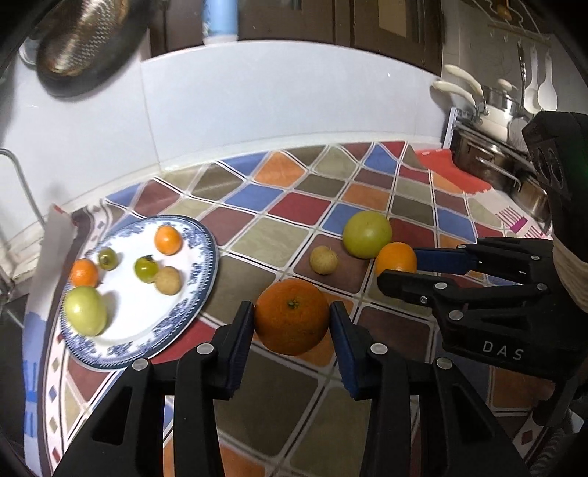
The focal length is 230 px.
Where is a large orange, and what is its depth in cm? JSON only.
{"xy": [293, 308], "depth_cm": 9.8}
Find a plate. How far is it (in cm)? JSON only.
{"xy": [146, 320], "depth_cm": 17.0}
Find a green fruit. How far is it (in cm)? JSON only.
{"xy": [368, 230], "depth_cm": 20.5}
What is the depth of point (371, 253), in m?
0.210
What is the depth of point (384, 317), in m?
0.179
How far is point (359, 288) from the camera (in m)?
0.203
